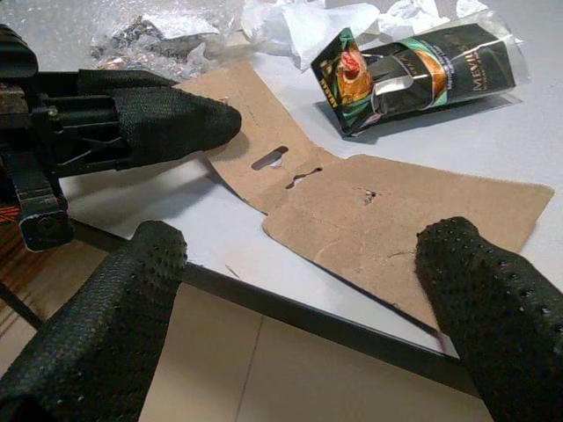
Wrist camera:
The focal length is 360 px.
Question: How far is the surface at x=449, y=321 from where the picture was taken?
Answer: It's roughly 85 millimeters from the lens.

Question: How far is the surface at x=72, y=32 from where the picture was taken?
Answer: It's roughly 265 millimeters from the lens.

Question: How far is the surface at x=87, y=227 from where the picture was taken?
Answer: It's roughly 151 millimeters from the lens.

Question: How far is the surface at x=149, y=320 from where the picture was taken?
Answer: It's roughly 72 millimeters from the lens.

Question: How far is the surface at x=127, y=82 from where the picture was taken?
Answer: It's roughly 145 millimeters from the lens.

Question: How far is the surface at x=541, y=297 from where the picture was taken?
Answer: It's roughly 62 millimeters from the lens.

